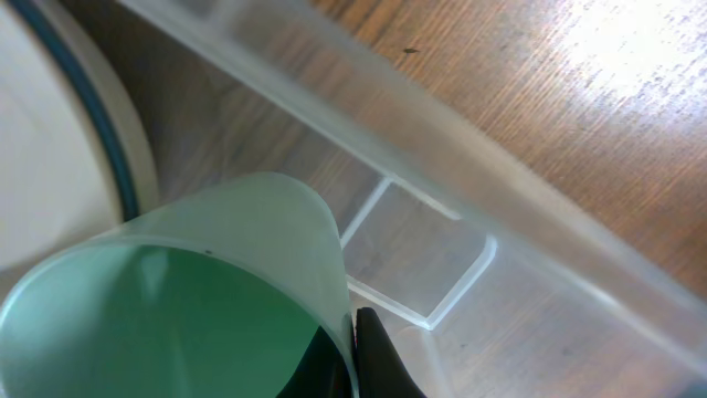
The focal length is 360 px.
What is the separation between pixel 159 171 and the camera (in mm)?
171

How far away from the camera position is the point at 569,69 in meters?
0.170

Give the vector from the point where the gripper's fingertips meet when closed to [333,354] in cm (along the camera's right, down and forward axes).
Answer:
(-0.3, -0.4, -2.6)

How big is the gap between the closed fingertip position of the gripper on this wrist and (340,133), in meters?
0.102

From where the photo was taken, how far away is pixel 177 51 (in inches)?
6.15

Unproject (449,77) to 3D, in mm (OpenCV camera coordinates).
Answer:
(44, -57, 168)

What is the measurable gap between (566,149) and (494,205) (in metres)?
0.045

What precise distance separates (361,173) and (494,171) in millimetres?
69

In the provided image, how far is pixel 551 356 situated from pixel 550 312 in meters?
0.035

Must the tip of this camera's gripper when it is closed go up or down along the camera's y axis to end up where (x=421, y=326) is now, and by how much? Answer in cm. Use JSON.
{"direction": "down", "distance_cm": 4.2}

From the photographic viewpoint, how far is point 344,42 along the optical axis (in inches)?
6.29

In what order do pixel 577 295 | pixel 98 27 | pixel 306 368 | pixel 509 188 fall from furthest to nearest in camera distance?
pixel 577 295 > pixel 509 188 > pixel 98 27 > pixel 306 368

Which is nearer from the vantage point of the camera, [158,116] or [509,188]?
[158,116]

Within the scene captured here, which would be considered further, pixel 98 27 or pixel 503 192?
pixel 503 192

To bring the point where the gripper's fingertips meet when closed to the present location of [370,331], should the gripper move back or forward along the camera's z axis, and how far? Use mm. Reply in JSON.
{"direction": "back", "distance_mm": 18}

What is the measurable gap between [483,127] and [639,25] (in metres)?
0.083

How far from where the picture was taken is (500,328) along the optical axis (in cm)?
21.9

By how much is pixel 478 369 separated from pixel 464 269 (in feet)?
0.249

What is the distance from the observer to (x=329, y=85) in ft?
0.543

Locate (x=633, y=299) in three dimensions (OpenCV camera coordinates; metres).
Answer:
(0.172, 0.061, 0.218)

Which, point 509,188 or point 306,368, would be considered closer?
point 306,368

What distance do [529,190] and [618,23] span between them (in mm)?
86

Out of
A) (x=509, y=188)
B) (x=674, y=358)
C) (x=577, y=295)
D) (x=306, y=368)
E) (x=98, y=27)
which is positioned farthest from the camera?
(x=674, y=358)

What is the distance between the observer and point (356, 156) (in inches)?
6.99

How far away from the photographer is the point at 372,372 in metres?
0.062

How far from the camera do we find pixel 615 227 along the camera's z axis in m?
0.201

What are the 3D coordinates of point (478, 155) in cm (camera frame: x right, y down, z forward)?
(6.3, -2.3, 18.2)
